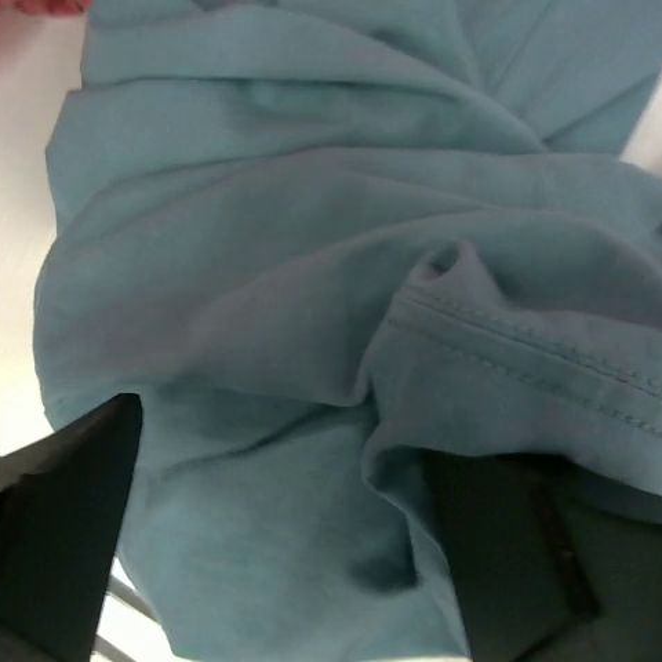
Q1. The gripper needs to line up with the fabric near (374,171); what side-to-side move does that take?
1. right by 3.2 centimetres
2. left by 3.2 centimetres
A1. 1

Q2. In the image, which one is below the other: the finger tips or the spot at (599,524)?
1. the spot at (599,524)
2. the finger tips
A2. 1

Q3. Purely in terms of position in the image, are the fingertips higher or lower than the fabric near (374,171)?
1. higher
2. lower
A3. 2

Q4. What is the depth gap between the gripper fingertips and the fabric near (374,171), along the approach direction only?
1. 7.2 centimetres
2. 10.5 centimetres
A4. 1

